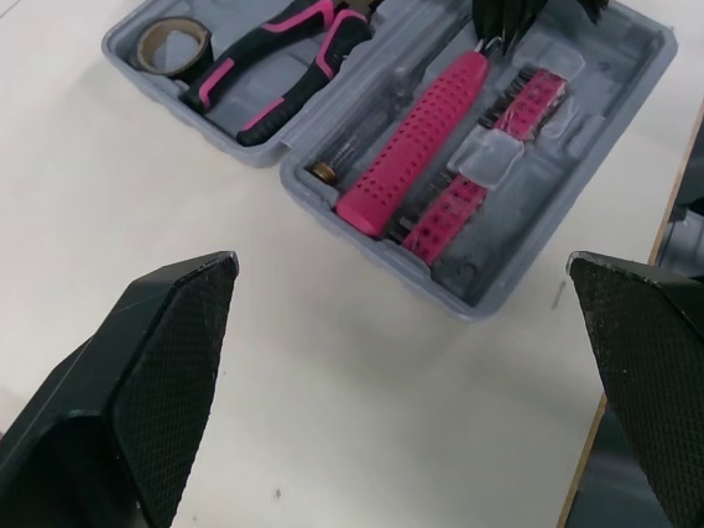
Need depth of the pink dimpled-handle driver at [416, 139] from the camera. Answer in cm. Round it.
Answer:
24 cm
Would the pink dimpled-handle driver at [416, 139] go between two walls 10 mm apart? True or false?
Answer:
false
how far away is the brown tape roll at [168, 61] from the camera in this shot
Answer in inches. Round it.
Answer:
10 in
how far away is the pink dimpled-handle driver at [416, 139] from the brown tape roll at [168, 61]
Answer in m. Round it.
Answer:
0.14 m
